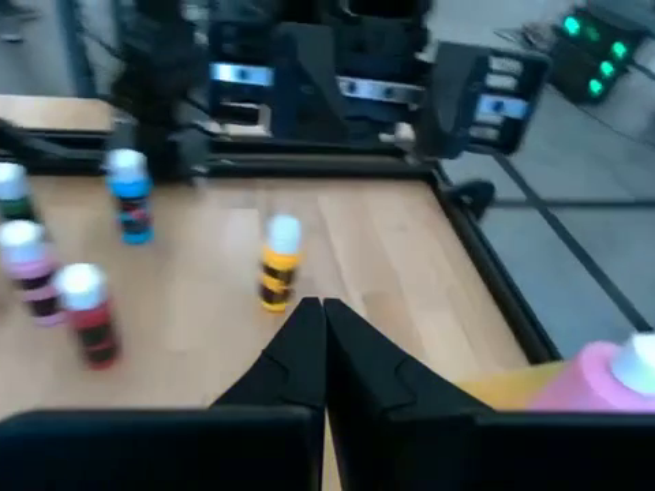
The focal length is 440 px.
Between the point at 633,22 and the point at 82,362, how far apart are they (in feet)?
12.060

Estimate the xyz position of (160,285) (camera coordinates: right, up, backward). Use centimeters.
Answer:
(-16.4, -3.9, -42.1)

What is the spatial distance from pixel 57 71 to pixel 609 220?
2.892 meters

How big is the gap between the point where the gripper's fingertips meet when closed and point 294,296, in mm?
337

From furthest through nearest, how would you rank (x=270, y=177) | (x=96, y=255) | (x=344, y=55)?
1. (x=270, y=177)
2. (x=96, y=255)
3. (x=344, y=55)

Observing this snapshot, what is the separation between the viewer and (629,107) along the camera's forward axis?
3.269 metres

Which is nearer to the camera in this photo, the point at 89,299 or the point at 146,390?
the point at 89,299

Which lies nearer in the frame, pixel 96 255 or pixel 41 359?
pixel 41 359

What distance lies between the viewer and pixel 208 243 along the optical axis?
472mm

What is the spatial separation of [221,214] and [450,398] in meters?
0.470

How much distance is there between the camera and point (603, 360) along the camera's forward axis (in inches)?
10.85

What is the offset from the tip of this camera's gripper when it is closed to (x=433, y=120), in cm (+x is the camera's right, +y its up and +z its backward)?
(4.8, 7.4, -9.4)

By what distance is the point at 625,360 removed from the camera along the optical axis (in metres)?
0.263

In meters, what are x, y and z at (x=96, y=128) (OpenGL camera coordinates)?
(-0.317, 0.160, -0.574)

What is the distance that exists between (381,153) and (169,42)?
32.2cm

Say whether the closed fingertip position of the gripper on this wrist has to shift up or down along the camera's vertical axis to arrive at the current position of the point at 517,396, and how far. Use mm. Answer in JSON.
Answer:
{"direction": "down", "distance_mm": 97}

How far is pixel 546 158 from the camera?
8.386 feet

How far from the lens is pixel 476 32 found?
12.186 ft

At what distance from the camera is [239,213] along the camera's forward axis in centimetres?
51.6

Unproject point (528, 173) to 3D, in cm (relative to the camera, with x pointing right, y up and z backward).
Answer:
(103.4, 37.3, -240.1)

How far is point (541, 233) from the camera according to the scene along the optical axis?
2052 millimetres

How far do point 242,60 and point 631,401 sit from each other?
285mm

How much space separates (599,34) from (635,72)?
616mm

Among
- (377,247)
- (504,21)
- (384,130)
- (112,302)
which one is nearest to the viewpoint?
(384,130)

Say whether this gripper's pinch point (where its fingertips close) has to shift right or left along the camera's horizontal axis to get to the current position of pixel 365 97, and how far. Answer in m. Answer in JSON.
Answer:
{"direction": "right", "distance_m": 0.021}

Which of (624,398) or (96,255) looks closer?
(624,398)

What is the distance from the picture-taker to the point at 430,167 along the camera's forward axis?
624mm
